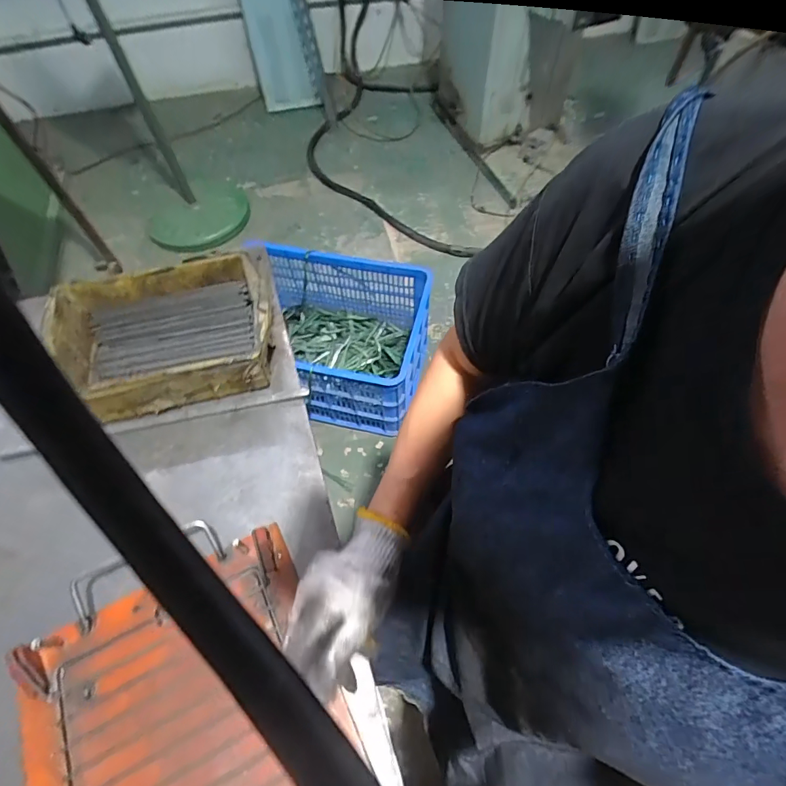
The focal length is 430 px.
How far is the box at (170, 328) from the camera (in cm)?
54.6
